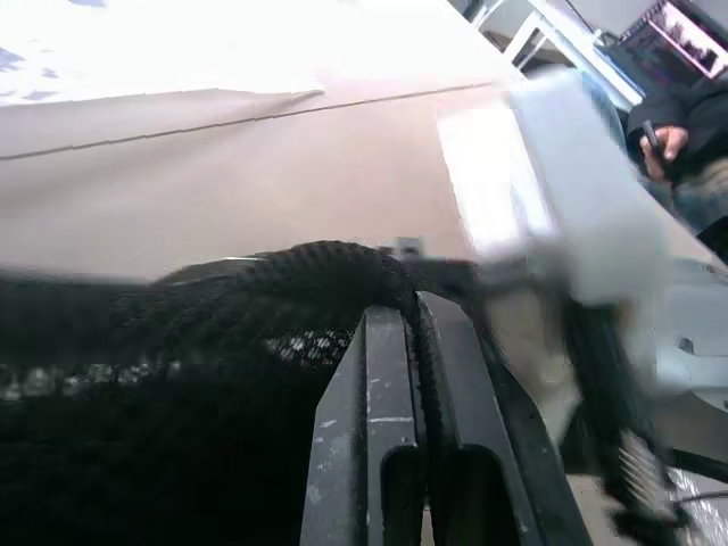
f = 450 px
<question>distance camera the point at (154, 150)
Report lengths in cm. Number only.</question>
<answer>19.6</answer>
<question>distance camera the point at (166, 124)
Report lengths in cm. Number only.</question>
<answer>20.6</answer>
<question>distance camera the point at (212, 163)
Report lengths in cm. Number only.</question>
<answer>21.1</answer>
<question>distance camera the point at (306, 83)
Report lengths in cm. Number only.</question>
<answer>27.9</answer>
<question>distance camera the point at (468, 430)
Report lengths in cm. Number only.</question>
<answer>5.3</answer>
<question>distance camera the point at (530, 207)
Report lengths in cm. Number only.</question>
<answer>7.7</answer>
